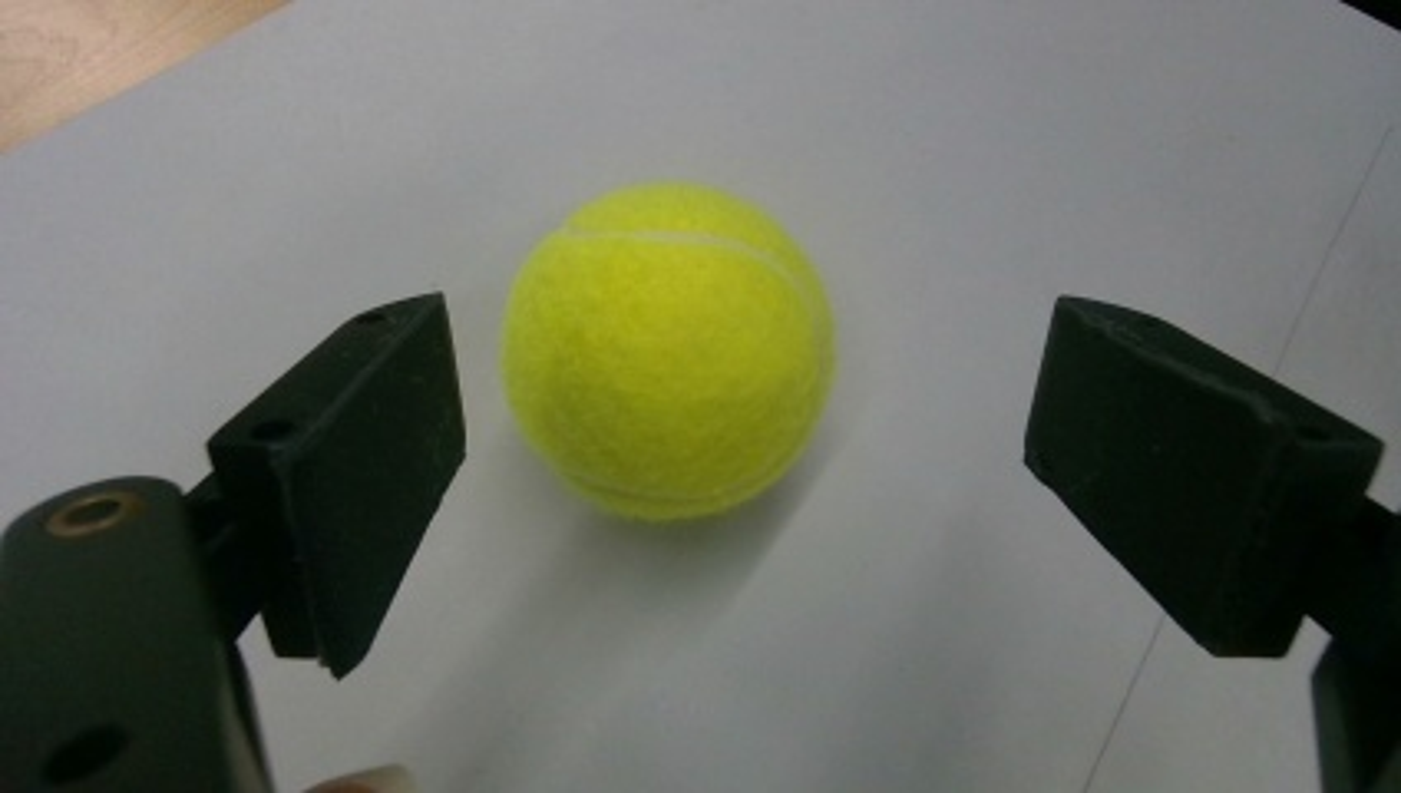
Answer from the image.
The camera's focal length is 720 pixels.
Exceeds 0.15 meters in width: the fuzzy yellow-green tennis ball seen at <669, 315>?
No.

